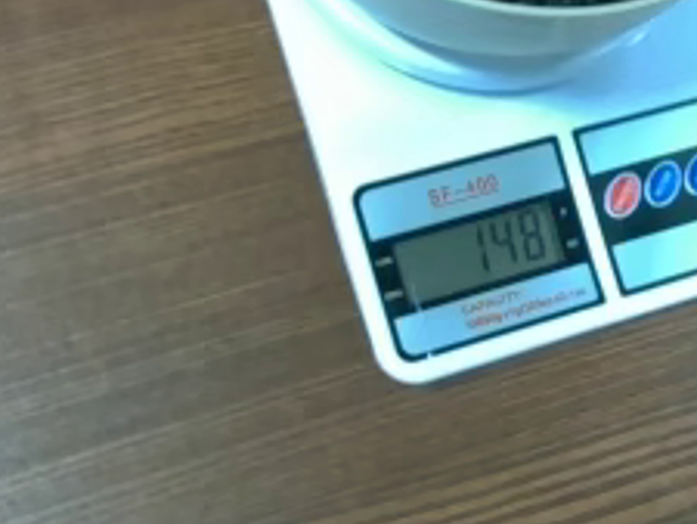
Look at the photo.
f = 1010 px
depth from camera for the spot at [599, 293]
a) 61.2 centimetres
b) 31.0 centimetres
b

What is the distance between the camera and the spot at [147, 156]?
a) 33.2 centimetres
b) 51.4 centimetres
a

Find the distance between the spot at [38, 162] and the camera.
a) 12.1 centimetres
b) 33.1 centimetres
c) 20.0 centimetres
b

